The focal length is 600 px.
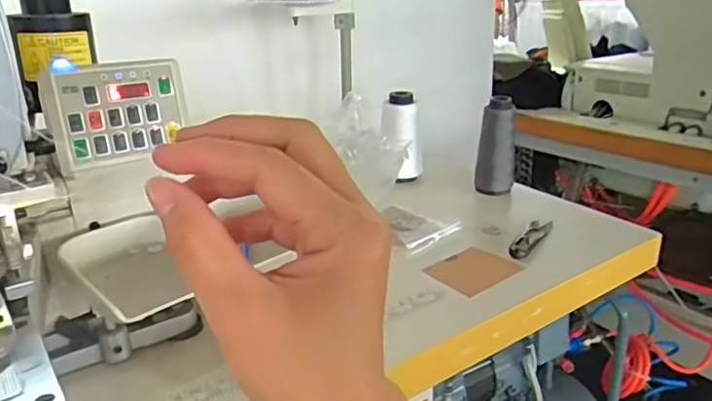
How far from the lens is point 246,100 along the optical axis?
3.171 ft

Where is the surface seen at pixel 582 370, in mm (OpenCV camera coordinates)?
(448, 336, 1191)

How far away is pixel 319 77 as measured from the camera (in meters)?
1.033

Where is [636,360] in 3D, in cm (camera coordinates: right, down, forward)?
(50.6, 28.8, 108.3)

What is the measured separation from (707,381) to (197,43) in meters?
1.160

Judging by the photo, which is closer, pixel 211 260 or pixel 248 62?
pixel 211 260

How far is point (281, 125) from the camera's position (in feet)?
0.775

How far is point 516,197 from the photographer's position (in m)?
0.738

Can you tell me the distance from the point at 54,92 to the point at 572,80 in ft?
3.557

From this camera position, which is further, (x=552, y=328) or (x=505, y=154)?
(x=552, y=328)

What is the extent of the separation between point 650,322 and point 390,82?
699 millimetres

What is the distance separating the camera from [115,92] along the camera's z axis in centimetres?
42.5

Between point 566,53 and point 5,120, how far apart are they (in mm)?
1497

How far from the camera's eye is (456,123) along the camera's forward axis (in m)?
1.080

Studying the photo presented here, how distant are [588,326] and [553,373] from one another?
0.162m

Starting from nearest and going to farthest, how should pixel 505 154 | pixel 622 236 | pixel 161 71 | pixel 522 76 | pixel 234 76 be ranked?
pixel 161 71, pixel 622 236, pixel 505 154, pixel 234 76, pixel 522 76

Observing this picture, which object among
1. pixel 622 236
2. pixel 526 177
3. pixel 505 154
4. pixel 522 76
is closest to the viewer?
pixel 622 236

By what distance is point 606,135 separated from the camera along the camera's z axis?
1072 mm

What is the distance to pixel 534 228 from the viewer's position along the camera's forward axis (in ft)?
2.034

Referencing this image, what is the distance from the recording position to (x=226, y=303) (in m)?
0.201

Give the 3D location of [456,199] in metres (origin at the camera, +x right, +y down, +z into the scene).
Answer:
(0.125, -0.002, 0.745)

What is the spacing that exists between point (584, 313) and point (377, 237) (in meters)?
1.128
